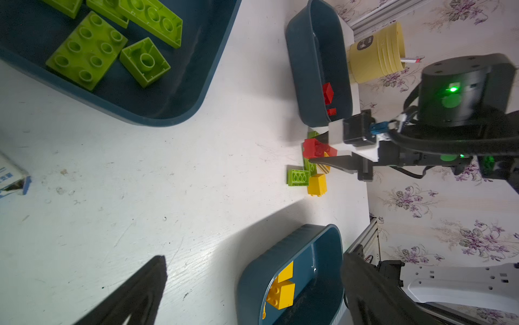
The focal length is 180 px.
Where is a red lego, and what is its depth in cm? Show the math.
Location: (328, 90)
Edges: (326, 83), (330, 103)
Apparent size = √((330 - 326)² + (103 - 83)²) = 20 px
Actual size ≈ 4.6 cm
Depth = focal length × actual size / apparent size = 180 × 4.6 / 20 = 41.4 cm
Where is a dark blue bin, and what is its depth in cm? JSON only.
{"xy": [193, 60], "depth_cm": 23.5}
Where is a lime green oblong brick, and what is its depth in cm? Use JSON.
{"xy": [83, 58], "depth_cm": 16.2}
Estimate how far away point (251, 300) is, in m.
0.239
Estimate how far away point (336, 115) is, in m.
0.468
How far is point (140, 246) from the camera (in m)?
0.195
